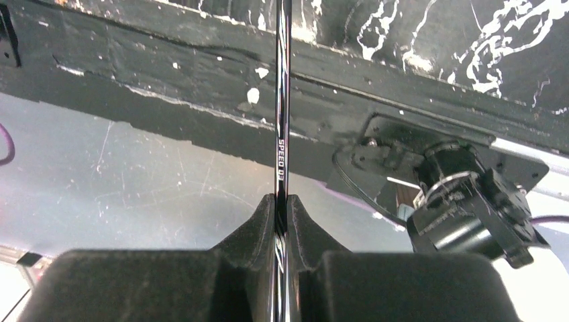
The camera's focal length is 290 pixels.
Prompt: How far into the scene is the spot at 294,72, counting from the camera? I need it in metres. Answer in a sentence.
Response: The camera sees the spot at 294,72 at a depth of 0.301 m.

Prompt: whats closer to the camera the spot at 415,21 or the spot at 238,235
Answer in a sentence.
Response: Checking the spot at 415,21 against the spot at 238,235, the one with less depth is the spot at 238,235.

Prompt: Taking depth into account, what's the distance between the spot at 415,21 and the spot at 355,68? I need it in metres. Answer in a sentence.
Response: The 3D distance between the spot at 415,21 and the spot at 355,68 comes to 0.065 m.

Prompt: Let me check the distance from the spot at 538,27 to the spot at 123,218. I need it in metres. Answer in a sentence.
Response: distance from the spot at 538,27 to the spot at 123,218 is roughly 0.576 m

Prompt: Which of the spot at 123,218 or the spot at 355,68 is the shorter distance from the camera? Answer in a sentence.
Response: When the spot at 123,218 and the spot at 355,68 are compared by distance to the camera, the closer is the spot at 355,68.

